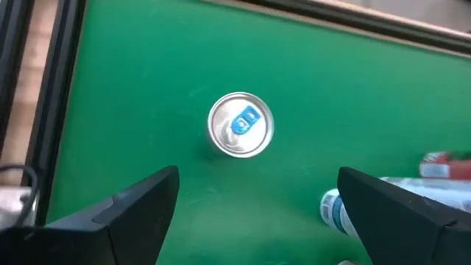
The distance separating the red can at column 444, row 165 from the fingertips is 37.1 centimeters.
